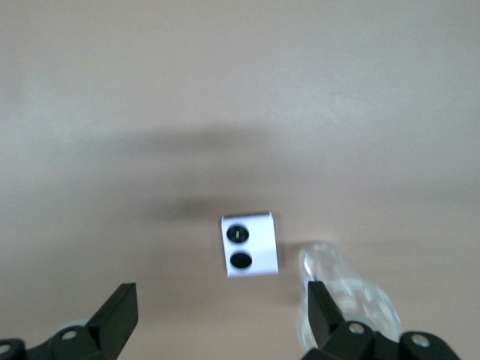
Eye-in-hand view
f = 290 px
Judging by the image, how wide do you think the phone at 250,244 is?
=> about 7.3 cm
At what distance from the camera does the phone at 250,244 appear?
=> about 40.5 cm
